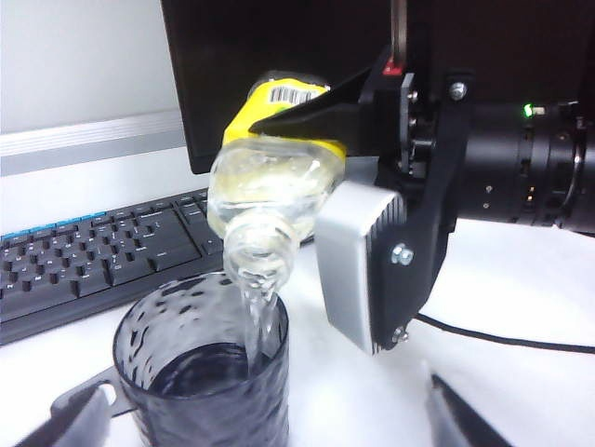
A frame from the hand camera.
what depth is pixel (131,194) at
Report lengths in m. It's 0.439 m away.
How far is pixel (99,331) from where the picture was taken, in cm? The camera is 31.8 cm from pixel (99,331).
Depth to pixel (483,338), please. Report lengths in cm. That's 31.0 cm.
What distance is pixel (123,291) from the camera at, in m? Approximately 0.329 m.
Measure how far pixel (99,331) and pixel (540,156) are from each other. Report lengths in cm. Best guess: 30.8 cm.
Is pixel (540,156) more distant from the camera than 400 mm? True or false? false
